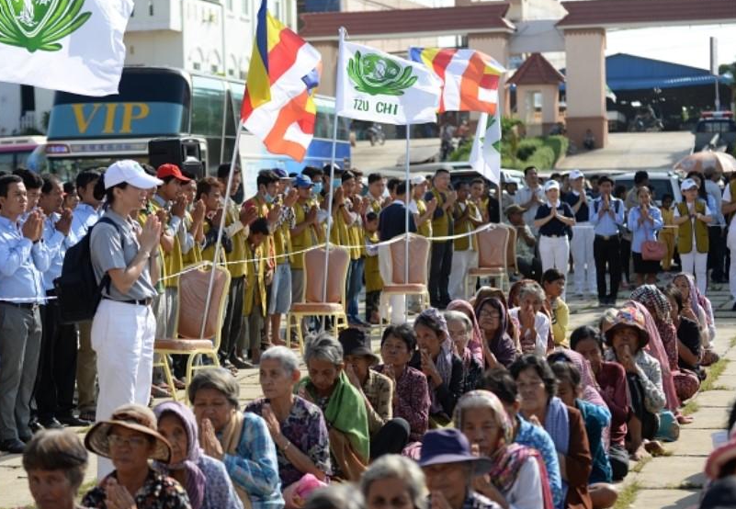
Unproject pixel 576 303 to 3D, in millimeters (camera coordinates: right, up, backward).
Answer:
(2799, -659, -20077)

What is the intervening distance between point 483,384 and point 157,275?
7.63ft

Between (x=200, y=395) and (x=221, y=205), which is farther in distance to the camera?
(x=221, y=205)

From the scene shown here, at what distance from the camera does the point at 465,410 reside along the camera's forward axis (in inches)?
245

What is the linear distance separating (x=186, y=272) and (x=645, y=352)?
12.0ft

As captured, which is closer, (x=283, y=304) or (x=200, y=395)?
(x=200, y=395)

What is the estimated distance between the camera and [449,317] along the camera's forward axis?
985cm

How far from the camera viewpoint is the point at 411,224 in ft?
58.5

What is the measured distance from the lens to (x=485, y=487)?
239 inches

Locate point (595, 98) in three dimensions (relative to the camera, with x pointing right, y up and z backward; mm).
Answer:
(7477, 5110, -49038)

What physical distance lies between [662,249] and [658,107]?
180 feet

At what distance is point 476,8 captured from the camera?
152 ft

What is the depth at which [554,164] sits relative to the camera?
4655cm

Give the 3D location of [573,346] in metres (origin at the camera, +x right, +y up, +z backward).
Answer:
(1.28, -0.57, -9.31)

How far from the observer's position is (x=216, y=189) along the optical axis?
44.6 ft

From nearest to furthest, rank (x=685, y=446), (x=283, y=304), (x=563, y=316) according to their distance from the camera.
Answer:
1. (x=685, y=446)
2. (x=563, y=316)
3. (x=283, y=304)

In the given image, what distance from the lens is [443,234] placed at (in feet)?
61.9

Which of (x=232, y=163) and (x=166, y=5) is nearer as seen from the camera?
(x=232, y=163)

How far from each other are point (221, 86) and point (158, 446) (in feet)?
64.2

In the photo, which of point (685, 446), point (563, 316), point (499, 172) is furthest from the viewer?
point (499, 172)

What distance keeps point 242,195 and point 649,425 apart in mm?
11462

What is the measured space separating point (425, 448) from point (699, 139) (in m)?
43.3

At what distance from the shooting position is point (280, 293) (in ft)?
48.3
